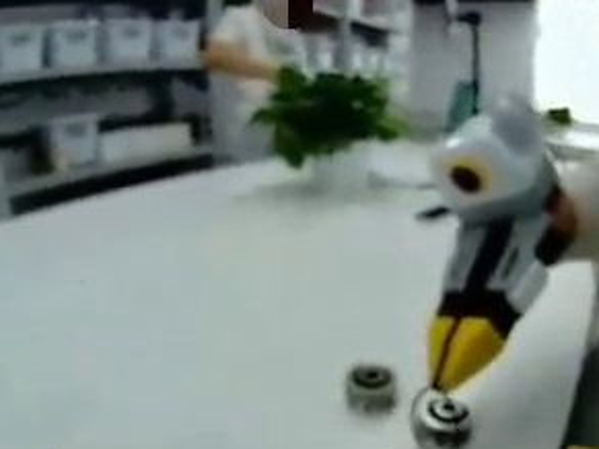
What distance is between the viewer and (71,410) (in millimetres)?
301

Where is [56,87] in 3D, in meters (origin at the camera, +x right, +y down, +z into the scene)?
(-1.521, -0.885, 2.371)

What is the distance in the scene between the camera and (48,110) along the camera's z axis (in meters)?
2.370

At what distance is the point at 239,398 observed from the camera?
0.326 meters

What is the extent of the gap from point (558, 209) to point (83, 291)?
54.6cm

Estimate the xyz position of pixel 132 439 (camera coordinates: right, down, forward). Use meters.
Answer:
(-0.123, 0.154, 0.276)

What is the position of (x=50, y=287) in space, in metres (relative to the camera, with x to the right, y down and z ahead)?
(-0.353, 0.083, 0.546)

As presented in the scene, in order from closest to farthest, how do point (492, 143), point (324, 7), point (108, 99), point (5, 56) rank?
point (492, 143) → point (5, 56) → point (108, 99) → point (324, 7)

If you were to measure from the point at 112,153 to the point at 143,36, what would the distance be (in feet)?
2.386

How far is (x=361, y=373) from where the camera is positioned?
322 mm

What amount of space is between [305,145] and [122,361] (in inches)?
27.59

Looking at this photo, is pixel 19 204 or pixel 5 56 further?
pixel 19 204

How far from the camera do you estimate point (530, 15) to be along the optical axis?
4252 millimetres

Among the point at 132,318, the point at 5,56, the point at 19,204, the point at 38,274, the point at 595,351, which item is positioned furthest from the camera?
the point at 19,204

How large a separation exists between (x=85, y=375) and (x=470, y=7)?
5.683 m

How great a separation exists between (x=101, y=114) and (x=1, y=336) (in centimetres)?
260.4

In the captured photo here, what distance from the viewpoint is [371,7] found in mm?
4016

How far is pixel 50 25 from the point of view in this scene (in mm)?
1808

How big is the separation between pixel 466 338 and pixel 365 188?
854 millimetres

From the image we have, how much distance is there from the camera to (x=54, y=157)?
215.7 cm

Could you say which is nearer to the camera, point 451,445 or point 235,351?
point 451,445

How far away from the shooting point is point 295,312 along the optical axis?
46.9 cm

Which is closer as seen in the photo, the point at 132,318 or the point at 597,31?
the point at 132,318
